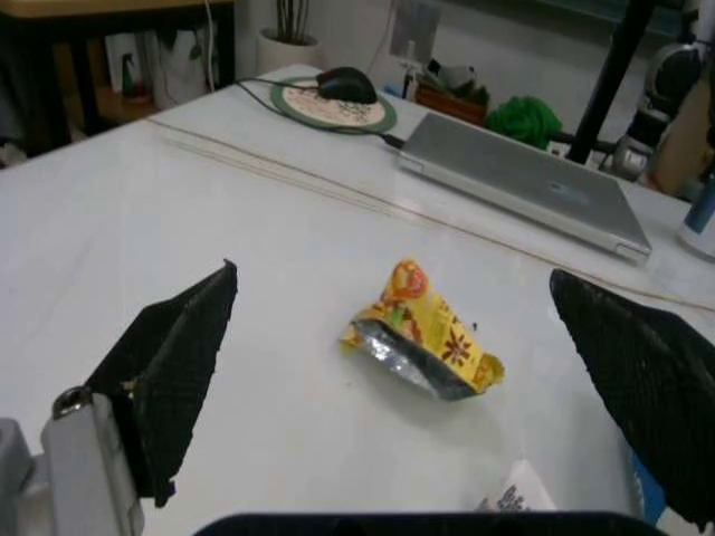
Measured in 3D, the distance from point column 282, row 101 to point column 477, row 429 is 18.9 inches.
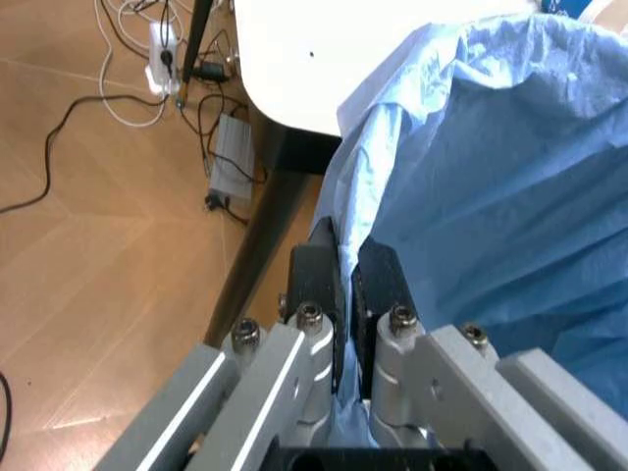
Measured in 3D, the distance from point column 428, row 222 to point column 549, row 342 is 4.0 inches.
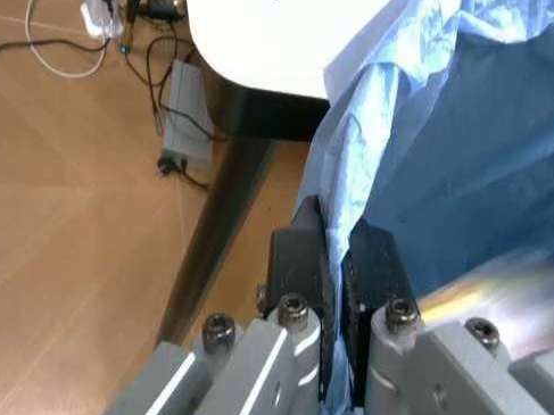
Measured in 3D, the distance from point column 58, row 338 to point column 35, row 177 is 11.9 inches.
